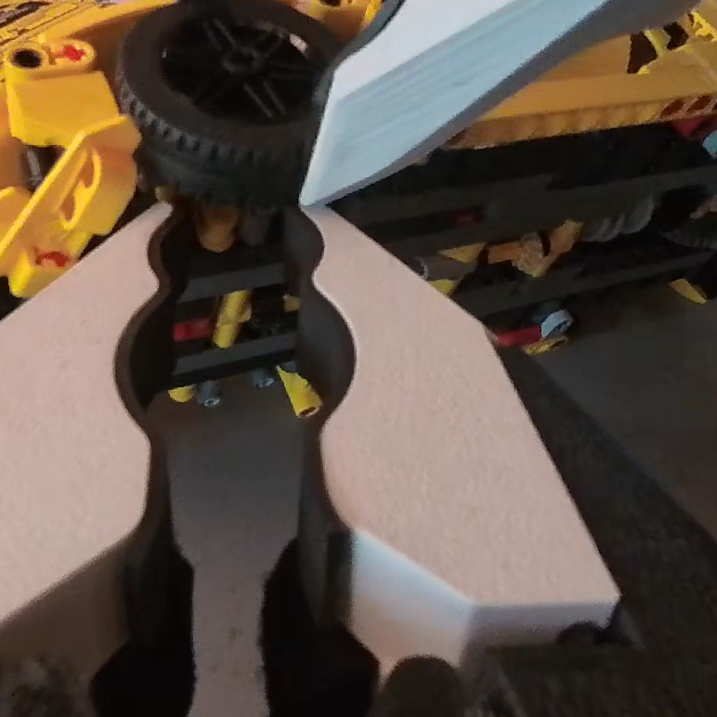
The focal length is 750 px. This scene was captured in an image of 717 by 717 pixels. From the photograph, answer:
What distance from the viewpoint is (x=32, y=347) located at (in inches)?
3.51

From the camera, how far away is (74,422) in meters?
0.081

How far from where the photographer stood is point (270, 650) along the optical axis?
18.8 centimetres

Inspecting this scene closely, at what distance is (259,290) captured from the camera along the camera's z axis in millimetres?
165

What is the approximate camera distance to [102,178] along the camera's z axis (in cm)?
11.0

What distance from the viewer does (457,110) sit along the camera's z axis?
0.101 m

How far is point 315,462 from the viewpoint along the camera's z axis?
8.1 cm
